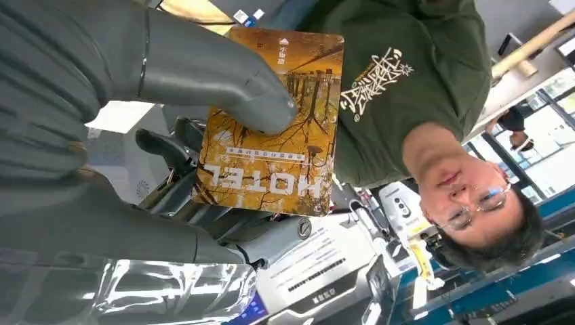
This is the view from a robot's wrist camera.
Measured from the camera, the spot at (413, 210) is 180 centimeters away.
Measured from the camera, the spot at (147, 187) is 139 centimeters away.
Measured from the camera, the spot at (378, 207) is 202 centimeters away.
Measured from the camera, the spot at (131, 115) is 57 centimeters away.
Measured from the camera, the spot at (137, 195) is 143 centimeters away.
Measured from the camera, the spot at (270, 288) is 580 centimeters away.
